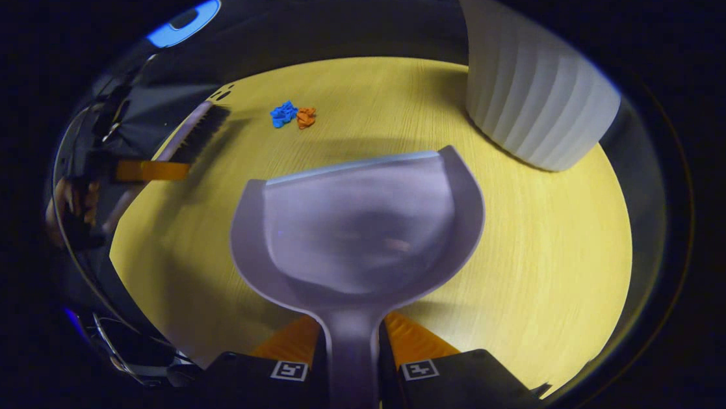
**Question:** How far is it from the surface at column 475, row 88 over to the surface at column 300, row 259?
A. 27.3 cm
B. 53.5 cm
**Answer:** A

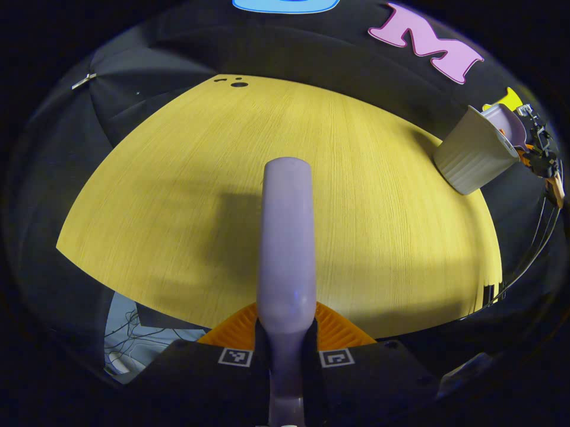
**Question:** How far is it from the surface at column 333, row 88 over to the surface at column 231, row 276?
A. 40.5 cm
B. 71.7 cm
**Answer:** B

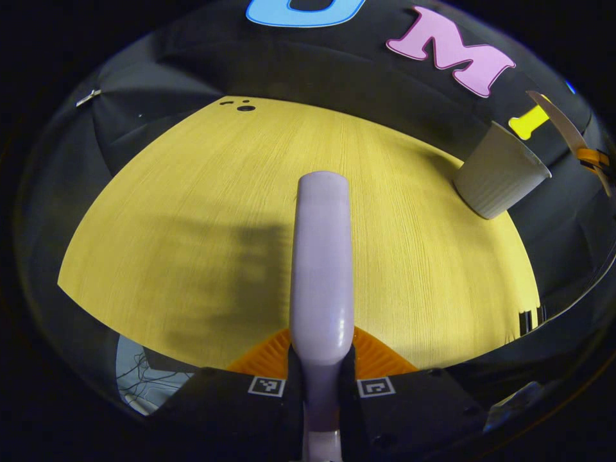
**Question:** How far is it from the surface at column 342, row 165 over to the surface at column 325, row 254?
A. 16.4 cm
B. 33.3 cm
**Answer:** B

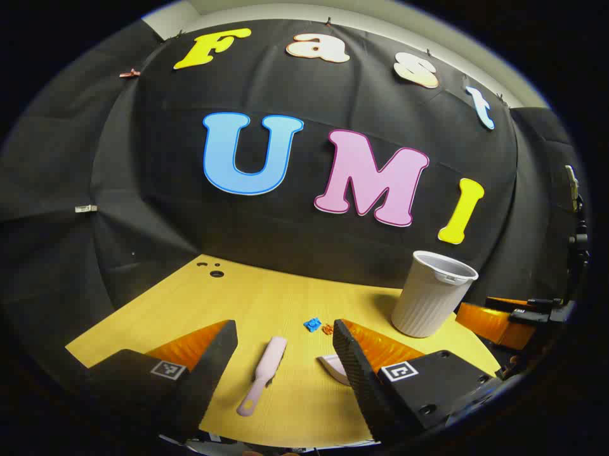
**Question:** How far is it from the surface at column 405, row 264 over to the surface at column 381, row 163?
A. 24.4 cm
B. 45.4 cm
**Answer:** B

